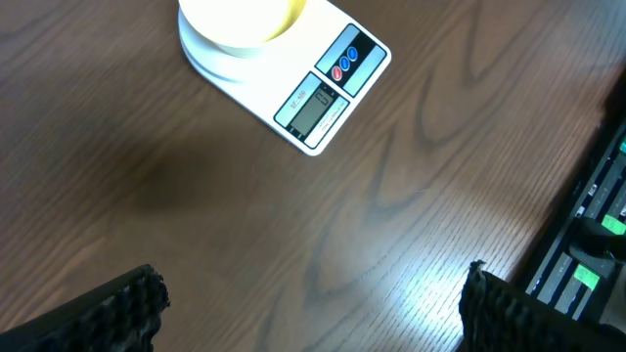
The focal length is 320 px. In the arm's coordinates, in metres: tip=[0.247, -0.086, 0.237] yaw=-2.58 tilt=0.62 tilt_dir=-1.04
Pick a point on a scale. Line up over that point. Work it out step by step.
Scale: at (323, 93)
Spot straight below the gripper: (309, 246)
Error right in the image ≈ 0.012 m
Error up in the image ≈ 0.164 m
Image right, in the arm's axes = (cos(yaw), sin(yaw)) = (cos(-2.58), sin(-2.58)) = (-0.846, -0.533)
Image up, in the arm's axes = (-sin(yaw), cos(yaw)) = (0.533, -0.846)
Move = error right · image right + error up · image up = 0.012 · (-0.846, -0.533) + 0.164 · (0.533, -0.846) = (0.077, -0.145) m
Target = tip + move = (0.247, -0.086) + (0.077, -0.145) = (0.324, -0.231) m
Distance to move = √(0.077² + (-0.145)²) = 0.164 m
Already lined up (within 0.02 m)? 0.164 ≥ 0.02, so no
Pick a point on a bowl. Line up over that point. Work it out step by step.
Bowl: at (240, 20)
Spot straight below the gripper: (309, 246)
Error right in the image ≈ -0.072 m
Error up in the image ≈ 0.223 m
Image right, in the arm's axes = (cos(yaw), sin(yaw)) = (cos(-2.58), sin(-2.58)) = (-0.846, -0.533)
Image up, in the arm's axes = (-sin(yaw), cos(yaw)) = (0.533, -0.846)
Move = error right · image right + error up · image up = -0.072 · (-0.846, -0.533) + 0.223 · (0.533, -0.846) = (0.180, -0.150) m
Target = tip + move = (0.247, -0.086) + (0.180, -0.150) = (0.427, -0.236) m
Distance to move = √(0.180² + (-0.150)²) = 0.234 m
Already lined up (within 0.02 m)? 0.234 ≥ 0.02, so no
